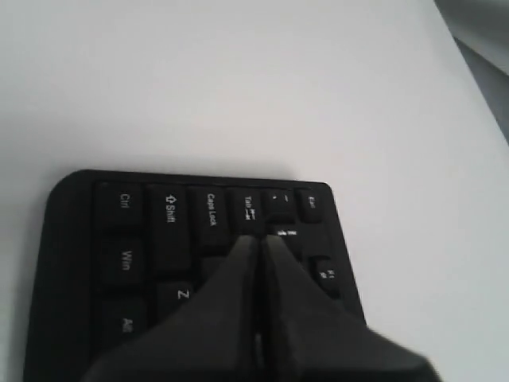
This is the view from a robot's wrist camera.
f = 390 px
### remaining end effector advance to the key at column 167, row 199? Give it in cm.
5.5 centimetres more.

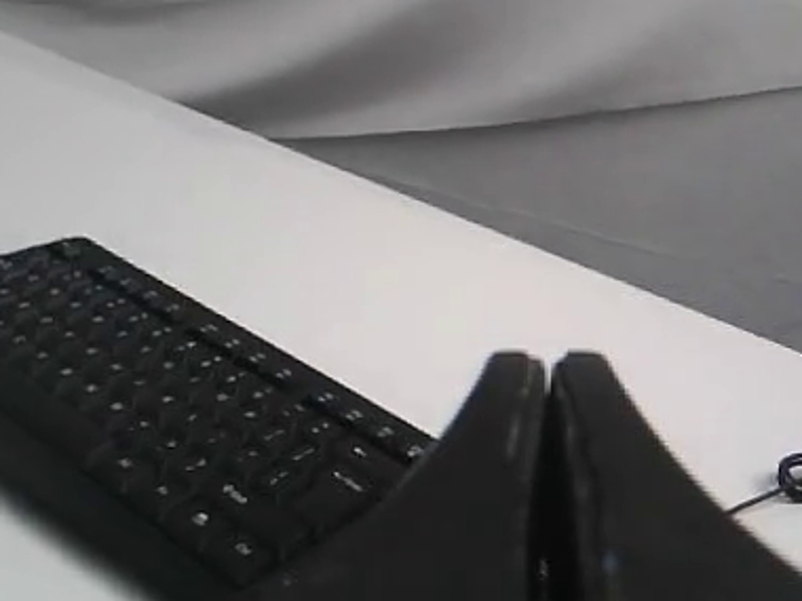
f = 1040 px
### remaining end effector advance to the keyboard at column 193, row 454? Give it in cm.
27.8 centimetres more.

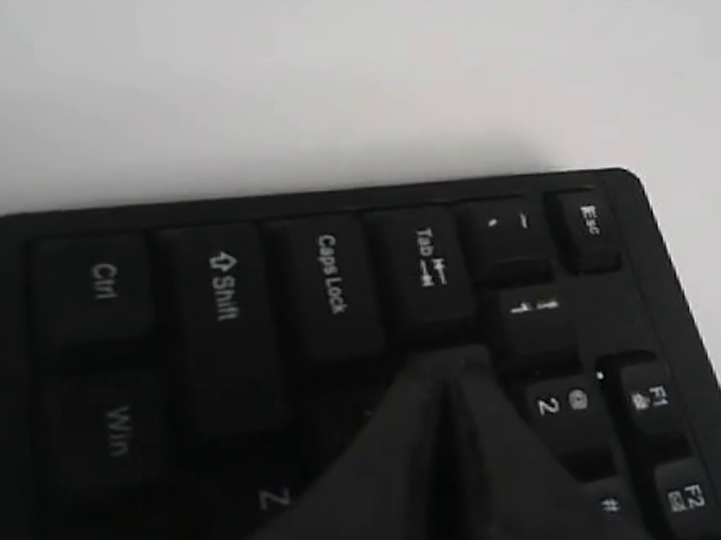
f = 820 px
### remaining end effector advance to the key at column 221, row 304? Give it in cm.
2.6 centimetres more.

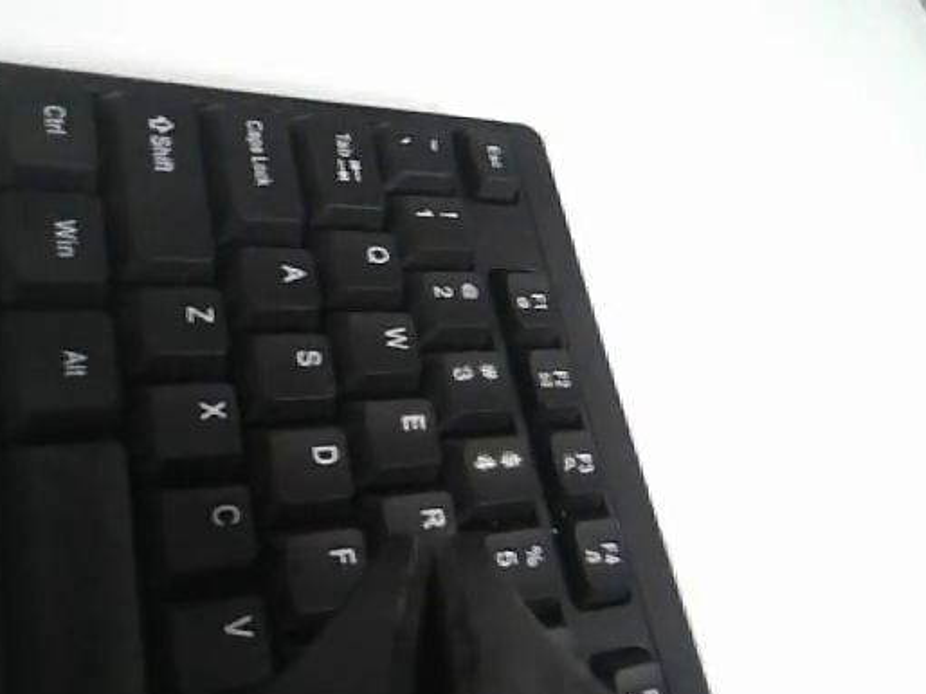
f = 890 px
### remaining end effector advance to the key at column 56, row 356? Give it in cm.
4.0 centimetres more.

